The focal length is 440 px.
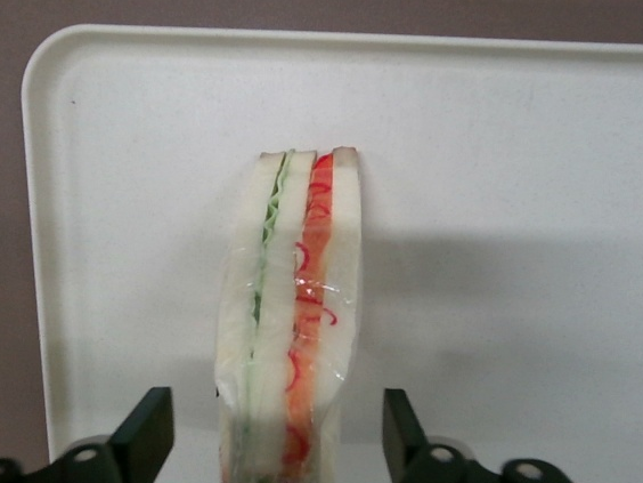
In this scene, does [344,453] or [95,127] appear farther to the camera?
[344,453]

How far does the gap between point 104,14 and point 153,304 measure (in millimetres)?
141

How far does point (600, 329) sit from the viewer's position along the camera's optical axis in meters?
0.22

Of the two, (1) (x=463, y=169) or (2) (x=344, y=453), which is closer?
(1) (x=463, y=169)

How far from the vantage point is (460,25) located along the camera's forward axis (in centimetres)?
20.2

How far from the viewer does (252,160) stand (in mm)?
214

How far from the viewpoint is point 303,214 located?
180 mm

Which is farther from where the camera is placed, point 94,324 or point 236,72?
point 94,324

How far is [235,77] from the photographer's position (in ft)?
0.69

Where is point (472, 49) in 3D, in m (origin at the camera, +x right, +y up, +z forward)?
(0.068, 0.086, 0.202)

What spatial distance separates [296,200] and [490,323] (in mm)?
117

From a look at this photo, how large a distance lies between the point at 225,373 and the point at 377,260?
104 mm

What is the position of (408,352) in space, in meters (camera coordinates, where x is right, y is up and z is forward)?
(0.045, -0.057, 0.225)

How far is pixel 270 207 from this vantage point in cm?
18.4

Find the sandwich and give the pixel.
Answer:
(293, 333)

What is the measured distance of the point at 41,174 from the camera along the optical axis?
21.5cm

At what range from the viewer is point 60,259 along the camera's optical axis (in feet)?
0.74

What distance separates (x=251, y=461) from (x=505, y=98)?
184 mm
